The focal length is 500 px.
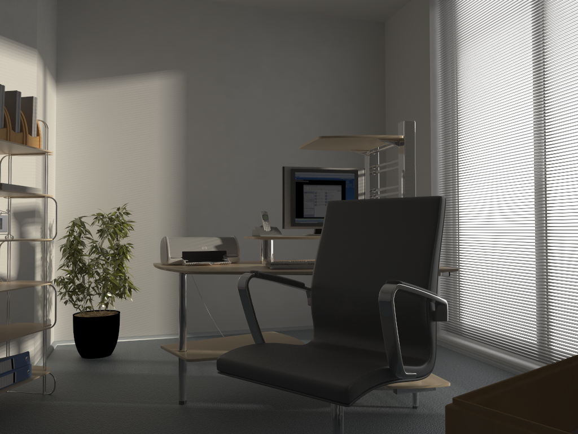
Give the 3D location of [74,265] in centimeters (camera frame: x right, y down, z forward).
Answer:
(-155, 35, 361)

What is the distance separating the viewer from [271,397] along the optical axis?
2775 mm

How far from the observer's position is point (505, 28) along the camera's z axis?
11.2ft

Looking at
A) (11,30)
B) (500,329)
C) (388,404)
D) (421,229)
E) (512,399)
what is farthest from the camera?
(500,329)

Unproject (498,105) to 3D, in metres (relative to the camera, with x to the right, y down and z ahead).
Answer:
(1.54, -0.81, 3.67)

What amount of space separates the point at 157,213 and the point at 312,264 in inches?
86.6

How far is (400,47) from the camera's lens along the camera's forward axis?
15.4 feet

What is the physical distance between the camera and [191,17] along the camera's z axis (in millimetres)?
4448

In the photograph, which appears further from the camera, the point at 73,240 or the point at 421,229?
the point at 73,240

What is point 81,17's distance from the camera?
419 cm

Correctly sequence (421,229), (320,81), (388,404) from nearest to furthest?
1. (421,229)
2. (388,404)
3. (320,81)

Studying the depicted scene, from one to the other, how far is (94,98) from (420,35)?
9.33 feet

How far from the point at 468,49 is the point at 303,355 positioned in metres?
3.18

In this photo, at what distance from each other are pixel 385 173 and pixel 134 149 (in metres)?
2.38

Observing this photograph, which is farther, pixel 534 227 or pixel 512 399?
pixel 534 227

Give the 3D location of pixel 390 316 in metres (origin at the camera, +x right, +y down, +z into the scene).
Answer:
(0.27, 0.27, 1.35)

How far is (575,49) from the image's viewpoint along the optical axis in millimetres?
2898

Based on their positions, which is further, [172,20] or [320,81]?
[320,81]

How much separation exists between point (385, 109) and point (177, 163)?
2105 mm

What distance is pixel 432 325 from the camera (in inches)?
65.1

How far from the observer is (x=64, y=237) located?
3498 mm

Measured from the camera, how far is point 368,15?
483 centimetres

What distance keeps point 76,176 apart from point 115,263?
36.0 inches
